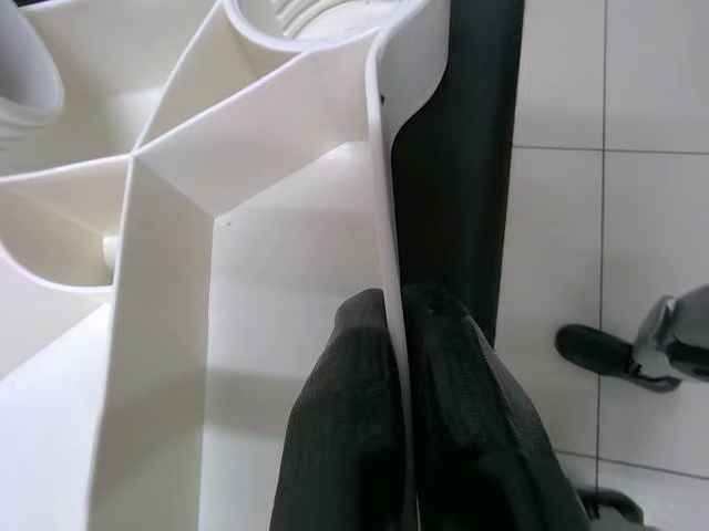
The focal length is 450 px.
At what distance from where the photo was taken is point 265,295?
0.13 meters

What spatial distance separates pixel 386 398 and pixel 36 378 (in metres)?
0.13

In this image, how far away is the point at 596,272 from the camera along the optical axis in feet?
2.57

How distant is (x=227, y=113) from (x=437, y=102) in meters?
0.06

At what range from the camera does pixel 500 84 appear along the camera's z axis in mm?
133

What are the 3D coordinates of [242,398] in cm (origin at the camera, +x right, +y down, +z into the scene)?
(-3.2, 3.6, 12.1)

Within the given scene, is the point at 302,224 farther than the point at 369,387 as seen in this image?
Yes

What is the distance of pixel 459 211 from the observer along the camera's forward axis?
12.3cm

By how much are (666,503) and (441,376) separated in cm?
73.1

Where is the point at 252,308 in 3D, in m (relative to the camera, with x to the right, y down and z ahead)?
(-0.031, 0.012, 0.130)

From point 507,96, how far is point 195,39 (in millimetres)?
92

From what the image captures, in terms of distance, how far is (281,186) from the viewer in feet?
0.45

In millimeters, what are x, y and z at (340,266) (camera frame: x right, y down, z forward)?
(-5, 0, 127)

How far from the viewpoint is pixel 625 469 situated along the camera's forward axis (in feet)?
2.21

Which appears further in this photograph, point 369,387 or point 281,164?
point 281,164

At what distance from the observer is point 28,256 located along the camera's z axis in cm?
12.4

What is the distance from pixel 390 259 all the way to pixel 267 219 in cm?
6.7

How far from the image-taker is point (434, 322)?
0.238ft

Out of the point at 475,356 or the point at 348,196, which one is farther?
the point at 348,196

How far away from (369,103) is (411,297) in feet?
0.14

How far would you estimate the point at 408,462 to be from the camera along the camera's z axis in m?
0.07
